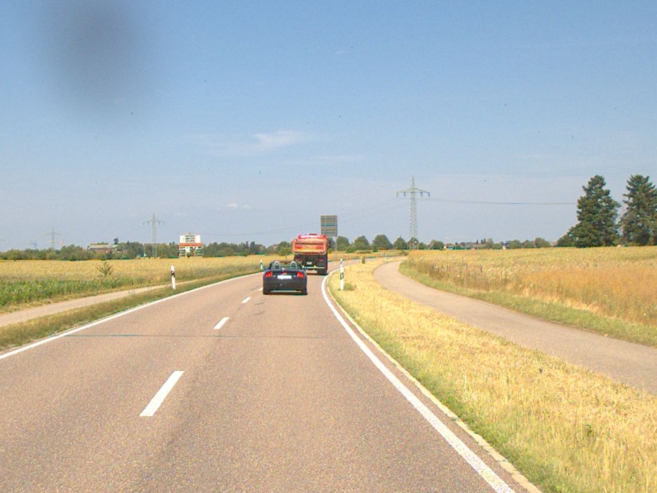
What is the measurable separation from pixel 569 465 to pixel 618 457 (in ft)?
1.92

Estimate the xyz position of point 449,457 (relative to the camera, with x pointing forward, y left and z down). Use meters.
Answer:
(8.17, -0.95, 1.58)

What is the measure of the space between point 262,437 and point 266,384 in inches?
146

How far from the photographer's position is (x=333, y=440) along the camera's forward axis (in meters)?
8.76

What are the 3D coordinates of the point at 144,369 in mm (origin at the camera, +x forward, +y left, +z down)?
(14037, 2518, 1593)

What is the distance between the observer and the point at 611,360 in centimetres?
1856

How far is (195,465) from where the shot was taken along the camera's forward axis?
7578 millimetres

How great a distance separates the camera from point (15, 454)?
7929 mm

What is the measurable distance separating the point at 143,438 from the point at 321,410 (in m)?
2.25

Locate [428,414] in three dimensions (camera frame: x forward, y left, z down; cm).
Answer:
(1035, -100, 160)

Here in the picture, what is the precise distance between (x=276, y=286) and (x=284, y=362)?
24.7 meters

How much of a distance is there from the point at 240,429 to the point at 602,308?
2370 centimetres

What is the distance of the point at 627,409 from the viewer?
11137mm

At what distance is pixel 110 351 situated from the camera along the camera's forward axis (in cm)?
1655

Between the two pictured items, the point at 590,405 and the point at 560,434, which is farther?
the point at 590,405

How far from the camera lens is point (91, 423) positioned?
9.35m

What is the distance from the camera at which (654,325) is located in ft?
80.9

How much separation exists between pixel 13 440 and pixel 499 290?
3717cm

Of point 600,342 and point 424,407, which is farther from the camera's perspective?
point 600,342

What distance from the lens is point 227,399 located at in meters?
11.1

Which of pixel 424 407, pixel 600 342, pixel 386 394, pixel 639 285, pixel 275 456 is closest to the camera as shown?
pixel 275 456

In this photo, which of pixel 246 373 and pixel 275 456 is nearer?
pixel 275 456

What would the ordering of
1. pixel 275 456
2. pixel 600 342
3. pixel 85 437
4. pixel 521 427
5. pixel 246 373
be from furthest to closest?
pixel 600 342 > pixel 246 373 > pixel 521 427 > pixel 85 437 > pixel 275 456
